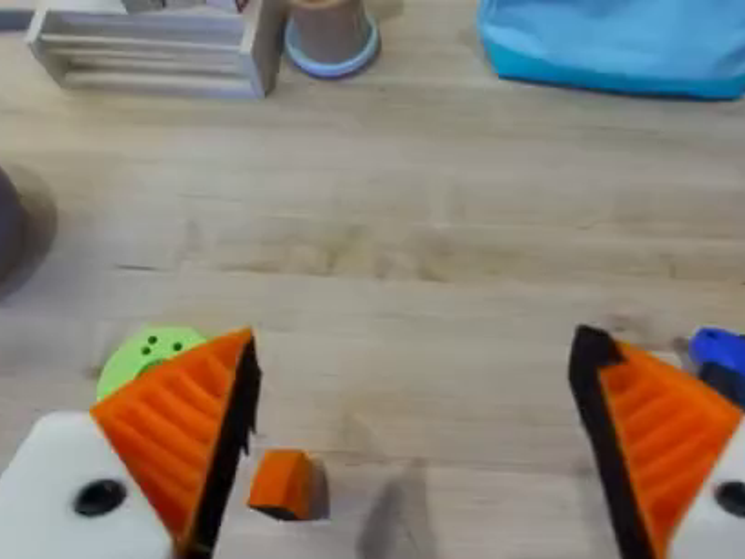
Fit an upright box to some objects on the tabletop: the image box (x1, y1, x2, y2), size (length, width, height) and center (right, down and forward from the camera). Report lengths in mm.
- orange block: [247, 449, 314, 521], [40, 24, 87], [-51, 124, 399] mm

